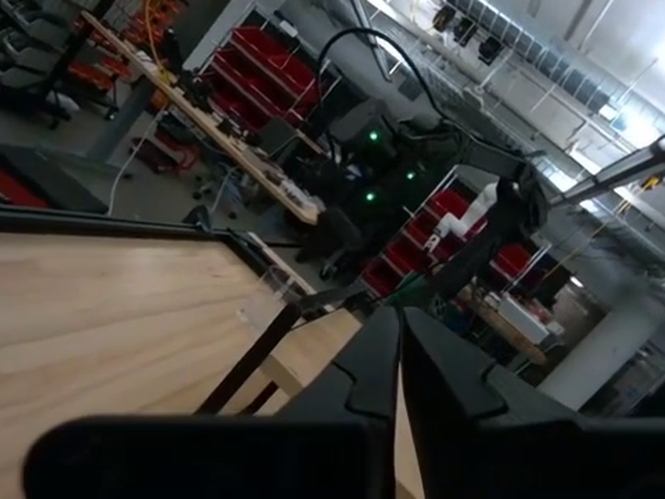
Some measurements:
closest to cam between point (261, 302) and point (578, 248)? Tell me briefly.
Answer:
The nearer one is point (261, 302).
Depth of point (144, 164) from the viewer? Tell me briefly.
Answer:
The camera is 330.3 centimeters from point (144, 164).
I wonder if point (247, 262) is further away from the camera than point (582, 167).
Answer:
nope
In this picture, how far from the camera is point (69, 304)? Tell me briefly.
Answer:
It's 41.3 centimeters away.
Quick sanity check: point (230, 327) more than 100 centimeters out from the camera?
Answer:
nope
